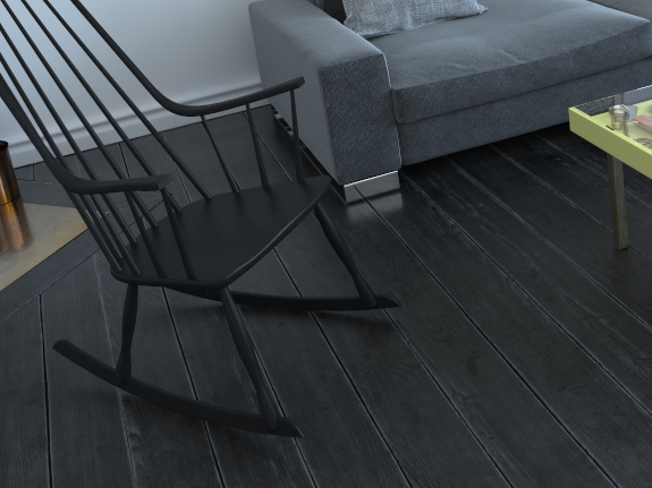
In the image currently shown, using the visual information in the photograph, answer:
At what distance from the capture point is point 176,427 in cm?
240

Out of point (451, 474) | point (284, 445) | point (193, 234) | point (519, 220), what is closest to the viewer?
point (451, 474)

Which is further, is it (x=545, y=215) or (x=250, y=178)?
(x=250, y=178)

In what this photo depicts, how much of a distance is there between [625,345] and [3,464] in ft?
4.70

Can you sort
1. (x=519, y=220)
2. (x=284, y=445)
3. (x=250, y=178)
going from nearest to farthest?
(x=284, y=445) → (x=519, y=220) → (x=250, y=178)

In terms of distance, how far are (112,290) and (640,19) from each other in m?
1.92

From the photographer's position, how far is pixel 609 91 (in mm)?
3357

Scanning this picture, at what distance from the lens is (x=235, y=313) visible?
221 cm

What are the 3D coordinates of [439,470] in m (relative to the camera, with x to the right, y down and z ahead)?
(0.23, 0.45, 2.13)

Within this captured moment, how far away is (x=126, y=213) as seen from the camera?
11.4ft

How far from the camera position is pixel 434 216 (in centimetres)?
309

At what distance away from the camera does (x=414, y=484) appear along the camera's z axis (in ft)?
6.93

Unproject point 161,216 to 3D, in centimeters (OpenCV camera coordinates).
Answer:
(-55, -9, 341)

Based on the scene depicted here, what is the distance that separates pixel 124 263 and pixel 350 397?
61 centimetres

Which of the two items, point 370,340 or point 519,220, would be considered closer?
point 370,340

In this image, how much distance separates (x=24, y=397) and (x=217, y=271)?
732 millimetres

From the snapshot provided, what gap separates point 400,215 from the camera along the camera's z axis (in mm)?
3131

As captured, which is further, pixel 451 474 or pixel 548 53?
pixel 548 53

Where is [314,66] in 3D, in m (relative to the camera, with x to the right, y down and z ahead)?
(-0.04, -0.55, 3.08)

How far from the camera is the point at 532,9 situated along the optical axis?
354cm

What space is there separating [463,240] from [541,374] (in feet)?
2.19

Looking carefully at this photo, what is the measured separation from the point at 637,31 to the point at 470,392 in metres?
1.57

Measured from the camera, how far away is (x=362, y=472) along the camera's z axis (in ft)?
7.10
